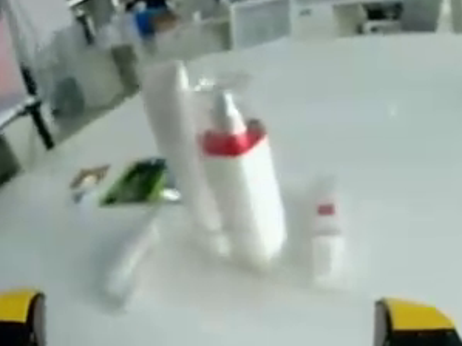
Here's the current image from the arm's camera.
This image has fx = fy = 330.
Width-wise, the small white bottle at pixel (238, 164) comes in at 4.8 centimetres.
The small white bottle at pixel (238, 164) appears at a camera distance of 22.2 centimetres.
